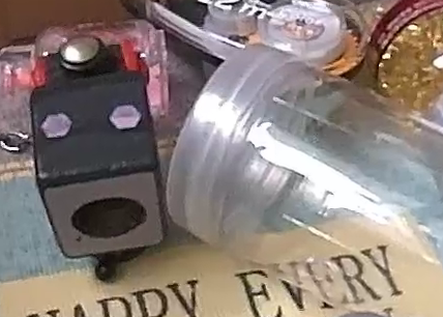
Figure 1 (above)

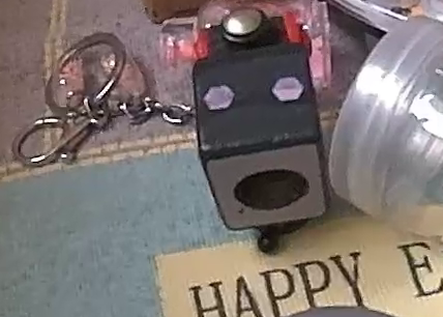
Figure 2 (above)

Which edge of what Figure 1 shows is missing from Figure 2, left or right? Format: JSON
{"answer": "right"}
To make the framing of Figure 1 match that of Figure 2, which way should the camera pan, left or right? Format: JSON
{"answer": "left"}
